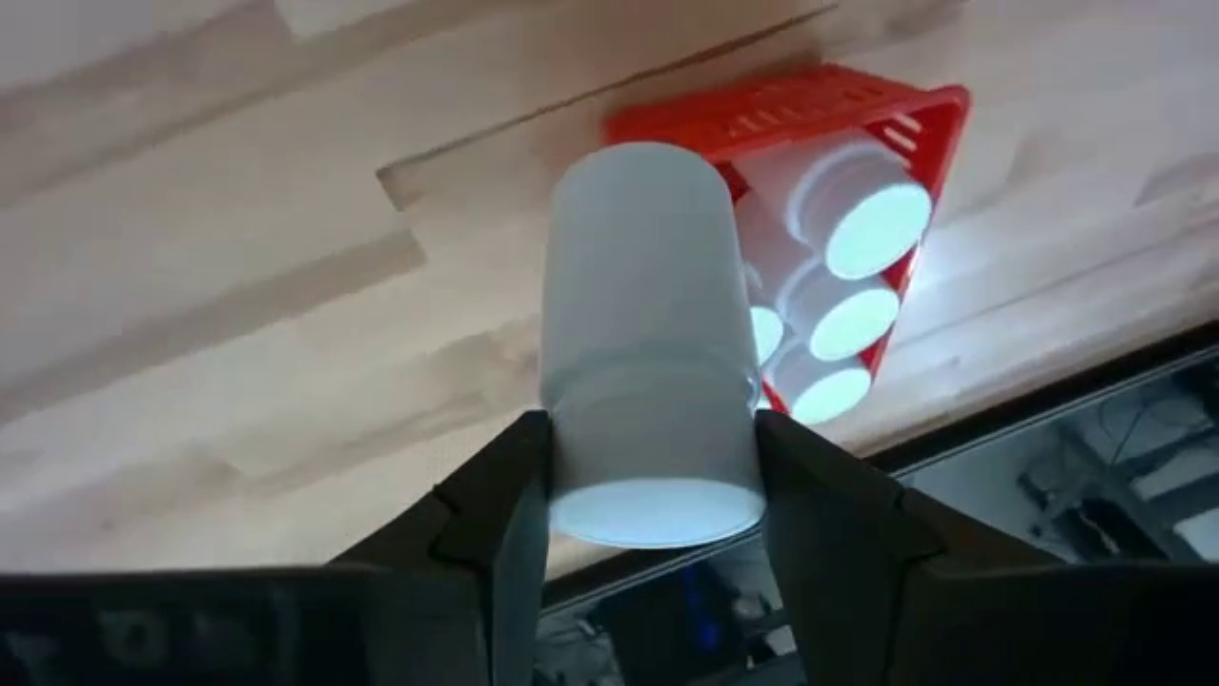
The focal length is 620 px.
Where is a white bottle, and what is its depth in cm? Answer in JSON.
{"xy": [650, 364], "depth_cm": 9.7}
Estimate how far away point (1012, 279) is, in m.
0.36
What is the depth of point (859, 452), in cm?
47.5
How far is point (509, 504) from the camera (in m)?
0.07
